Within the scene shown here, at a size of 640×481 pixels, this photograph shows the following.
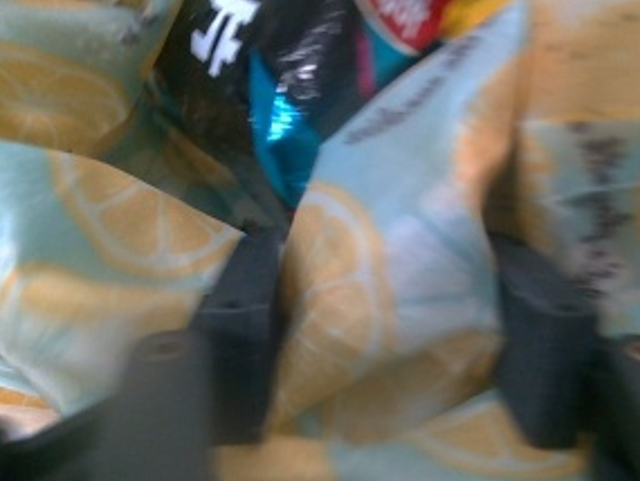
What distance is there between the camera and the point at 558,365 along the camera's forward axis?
0.230 feet

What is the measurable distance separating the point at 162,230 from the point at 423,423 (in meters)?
0.066

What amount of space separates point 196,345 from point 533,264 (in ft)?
0.190

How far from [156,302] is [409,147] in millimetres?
57

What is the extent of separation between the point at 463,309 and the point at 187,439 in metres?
0.045

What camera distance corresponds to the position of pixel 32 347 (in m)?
0.089

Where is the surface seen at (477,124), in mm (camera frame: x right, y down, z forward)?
(27, -20, 82)

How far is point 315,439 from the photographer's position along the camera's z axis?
0.264 feet

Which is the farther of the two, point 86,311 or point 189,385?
point 86,311

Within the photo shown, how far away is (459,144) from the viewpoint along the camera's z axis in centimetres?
8.1

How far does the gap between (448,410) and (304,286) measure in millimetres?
32

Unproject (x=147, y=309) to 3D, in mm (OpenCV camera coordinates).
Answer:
(-34, 13, 97)

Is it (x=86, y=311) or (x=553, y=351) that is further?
(x=86, y=311)

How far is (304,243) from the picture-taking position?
0.291ft

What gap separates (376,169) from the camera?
86mm

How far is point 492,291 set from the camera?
0.079 m

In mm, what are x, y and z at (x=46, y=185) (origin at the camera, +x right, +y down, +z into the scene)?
(-54, -11, 97)

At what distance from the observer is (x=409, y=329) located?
2.98 inches

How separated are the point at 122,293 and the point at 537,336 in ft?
0.247

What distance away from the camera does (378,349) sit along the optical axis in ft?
0.246
